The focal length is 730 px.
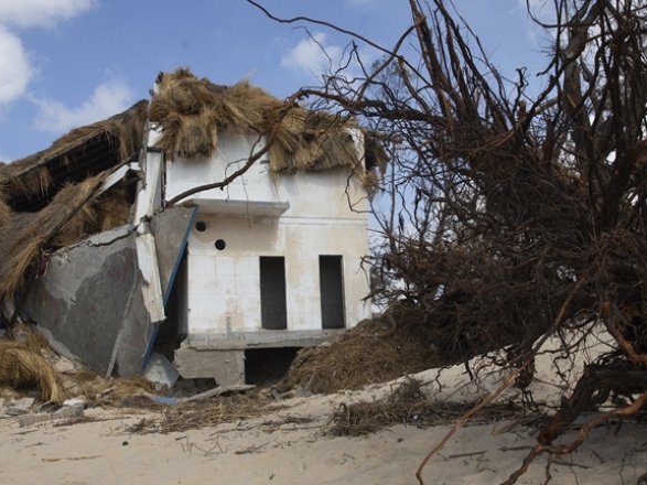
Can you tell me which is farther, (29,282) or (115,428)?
(29,282)

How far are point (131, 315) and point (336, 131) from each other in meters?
7.85

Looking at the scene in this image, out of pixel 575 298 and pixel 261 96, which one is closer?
pixel 575 298

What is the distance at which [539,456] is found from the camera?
11.4 ft

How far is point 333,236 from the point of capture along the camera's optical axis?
42.8 ft

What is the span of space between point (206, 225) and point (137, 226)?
1245 mm

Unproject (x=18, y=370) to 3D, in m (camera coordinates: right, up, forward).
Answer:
(-4.25, -1.79, 10.25)

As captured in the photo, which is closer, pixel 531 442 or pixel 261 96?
pixel 531 442

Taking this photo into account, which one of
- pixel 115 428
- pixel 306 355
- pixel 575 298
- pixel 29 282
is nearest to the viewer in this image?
pixel 575 298

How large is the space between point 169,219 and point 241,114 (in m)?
2.13

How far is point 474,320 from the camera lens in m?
4.04

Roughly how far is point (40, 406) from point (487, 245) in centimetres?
792

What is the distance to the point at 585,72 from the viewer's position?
11.2 feet

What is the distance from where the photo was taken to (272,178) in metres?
12.6

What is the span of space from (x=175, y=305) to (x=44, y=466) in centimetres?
815

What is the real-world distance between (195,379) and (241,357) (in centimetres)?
90

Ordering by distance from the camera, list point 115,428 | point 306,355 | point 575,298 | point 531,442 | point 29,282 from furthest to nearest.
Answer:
point 29,282 → point 306,355 → point 115,428 → point 531,442 → point 575,298

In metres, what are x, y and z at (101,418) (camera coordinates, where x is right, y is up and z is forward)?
(-2.42, -1.92, 8.01)

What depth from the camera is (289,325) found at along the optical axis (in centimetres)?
1252

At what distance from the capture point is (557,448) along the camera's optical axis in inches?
103

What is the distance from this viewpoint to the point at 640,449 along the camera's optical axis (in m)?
3.32

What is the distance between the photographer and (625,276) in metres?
3.10

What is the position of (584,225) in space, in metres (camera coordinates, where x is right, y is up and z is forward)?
(1.16, 0.08, 3.20)
